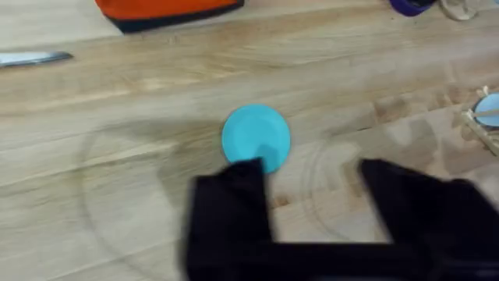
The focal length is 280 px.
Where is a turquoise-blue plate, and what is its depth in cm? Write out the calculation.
Position in the image: (255, 132)
Endpoints: (224, 127), (290, 145)
Span in pixels = √((290 - 224)² + (145 - 127)²) = 68 px
Actual span ≈ 11.5 cm
Depth = focal length × actual span / span in pixels = 280 × 11.5 / 68 = 47.4 cm
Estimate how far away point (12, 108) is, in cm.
39.1
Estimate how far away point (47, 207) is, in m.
0.392
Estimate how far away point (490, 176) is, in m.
0.588
